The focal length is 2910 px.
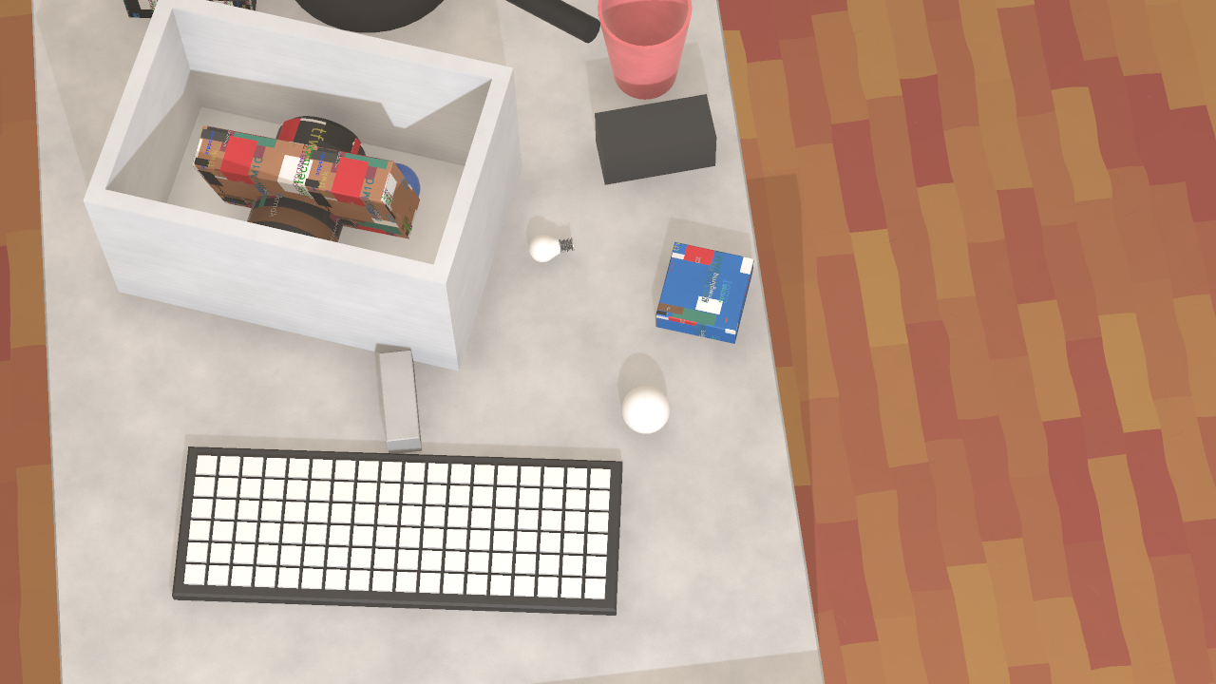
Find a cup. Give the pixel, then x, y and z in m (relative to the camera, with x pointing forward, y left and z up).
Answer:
[644, 43], at (2.555, -0.032, 0.262)

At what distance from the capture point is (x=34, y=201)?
3.26m

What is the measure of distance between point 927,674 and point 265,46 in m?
1.05

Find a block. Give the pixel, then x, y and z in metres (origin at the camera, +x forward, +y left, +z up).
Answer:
[655, 139], at (2.464, -0.041, 0.172)

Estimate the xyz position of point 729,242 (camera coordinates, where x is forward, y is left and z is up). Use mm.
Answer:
(2480, -103, 85)

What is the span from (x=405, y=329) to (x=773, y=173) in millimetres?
959

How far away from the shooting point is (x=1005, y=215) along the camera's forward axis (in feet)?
10.60

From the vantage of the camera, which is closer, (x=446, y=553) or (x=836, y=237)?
(x=446, y=553)

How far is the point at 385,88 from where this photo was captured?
95.24 inches

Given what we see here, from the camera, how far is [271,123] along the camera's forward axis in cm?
253.1

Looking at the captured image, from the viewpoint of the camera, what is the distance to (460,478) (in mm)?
2376

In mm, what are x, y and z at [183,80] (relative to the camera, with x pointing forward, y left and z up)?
(2467, 360, 222)

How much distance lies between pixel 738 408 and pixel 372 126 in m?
0.40

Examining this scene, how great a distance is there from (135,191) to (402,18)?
30.7 centimetres

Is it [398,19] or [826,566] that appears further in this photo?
[826,566]

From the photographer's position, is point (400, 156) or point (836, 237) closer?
point (400, 156)

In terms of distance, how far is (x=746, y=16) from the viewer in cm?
334.1

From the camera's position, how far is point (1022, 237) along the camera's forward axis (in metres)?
3.22

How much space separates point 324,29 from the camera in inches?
93.54
